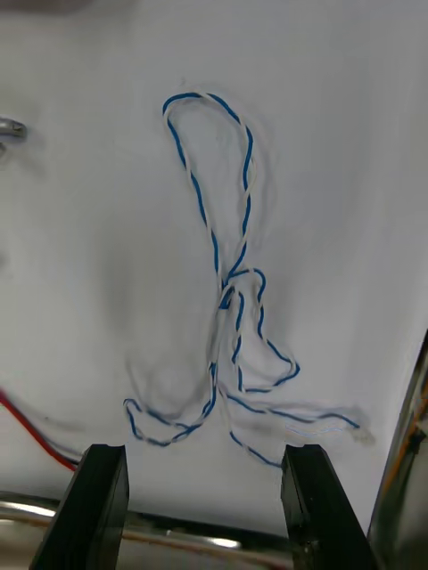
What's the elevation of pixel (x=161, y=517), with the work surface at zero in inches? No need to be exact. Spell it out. zero inches
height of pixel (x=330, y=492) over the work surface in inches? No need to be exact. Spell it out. two inches
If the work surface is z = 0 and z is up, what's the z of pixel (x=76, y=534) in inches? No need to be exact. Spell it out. three inches
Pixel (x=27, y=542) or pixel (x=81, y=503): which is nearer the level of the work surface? pixel (x=27, y=542)
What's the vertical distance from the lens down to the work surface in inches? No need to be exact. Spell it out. five inches
